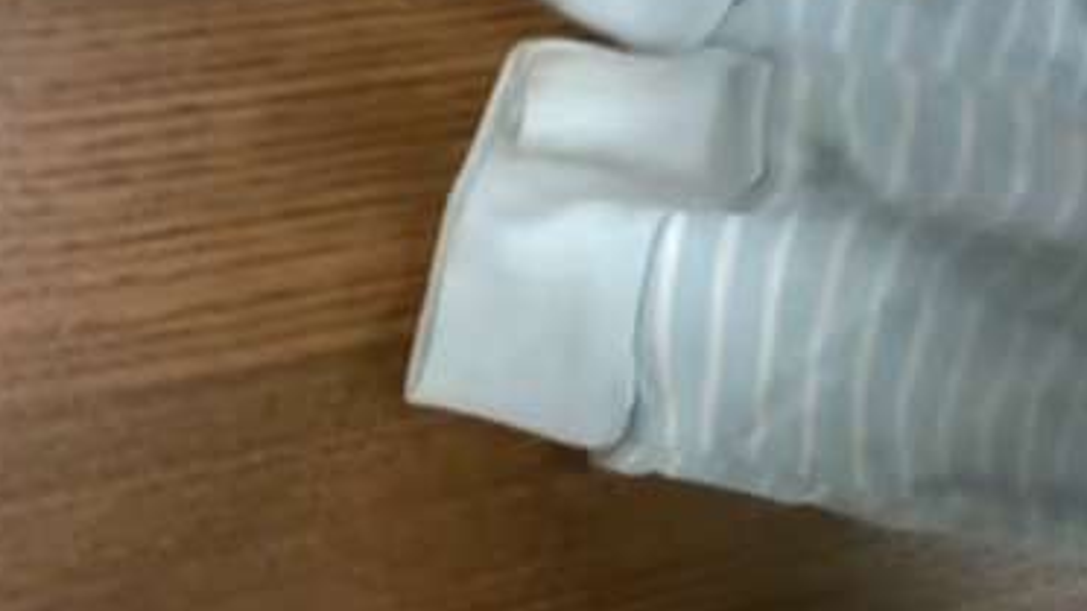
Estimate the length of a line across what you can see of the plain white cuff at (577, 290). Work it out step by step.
Physical size ≈ 6.0 cm
Edges: (539, 433), (641, 57)
Apparent size = √((641 − 539)² + (433 − 57)²) = 390 px
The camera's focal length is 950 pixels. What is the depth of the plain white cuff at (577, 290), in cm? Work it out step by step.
Distance from the camera = focal length × physical size / apparent size = 950 × 6.0 / 390 = 14.6 cm
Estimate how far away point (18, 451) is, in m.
0.14
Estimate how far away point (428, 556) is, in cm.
16.2
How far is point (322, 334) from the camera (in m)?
0.15
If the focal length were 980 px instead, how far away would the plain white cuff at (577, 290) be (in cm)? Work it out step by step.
Distance from the camera = focal length × physical size / apparent size = 980 × 6.0 / 390 = 15.1 cm
